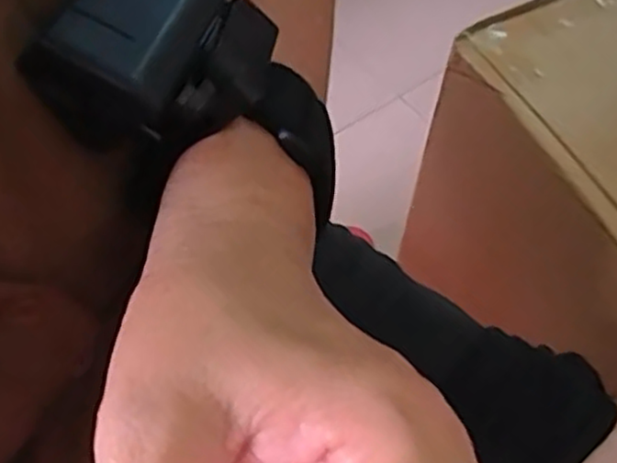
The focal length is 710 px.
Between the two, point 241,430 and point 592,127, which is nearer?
point 241,430

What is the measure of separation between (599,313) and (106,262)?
0.346m

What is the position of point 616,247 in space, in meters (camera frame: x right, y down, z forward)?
(0.176, 0.010, 0.410)

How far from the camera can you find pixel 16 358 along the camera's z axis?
0.190 m

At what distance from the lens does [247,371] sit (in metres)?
0.137

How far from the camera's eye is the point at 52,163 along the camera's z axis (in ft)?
0.588

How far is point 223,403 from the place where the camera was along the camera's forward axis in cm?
13.7

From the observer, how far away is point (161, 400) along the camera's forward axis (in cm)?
13.4

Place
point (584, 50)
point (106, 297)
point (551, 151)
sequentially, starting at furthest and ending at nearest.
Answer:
point (584, 50) → point (551, 151) → point (106, 297)

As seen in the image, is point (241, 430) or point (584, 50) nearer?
point (241, 430)

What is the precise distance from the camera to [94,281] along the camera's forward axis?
20.0 centimetres

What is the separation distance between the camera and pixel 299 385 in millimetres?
134

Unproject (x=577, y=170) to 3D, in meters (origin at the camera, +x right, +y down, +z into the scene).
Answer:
(0.159, -0.035, 0.428)

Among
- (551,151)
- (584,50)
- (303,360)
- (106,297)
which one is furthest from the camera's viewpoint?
(584,50)

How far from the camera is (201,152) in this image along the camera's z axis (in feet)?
0.618

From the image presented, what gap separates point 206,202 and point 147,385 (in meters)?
0.059

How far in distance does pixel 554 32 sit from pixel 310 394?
43.0 centimetres

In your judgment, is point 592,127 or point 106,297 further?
point 592,127

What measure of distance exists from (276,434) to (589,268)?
0.354 meters

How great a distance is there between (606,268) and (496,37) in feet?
0.548

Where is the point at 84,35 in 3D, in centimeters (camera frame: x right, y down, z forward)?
(-5.1, -4.4, 16.5)

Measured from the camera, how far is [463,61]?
0.488 metres
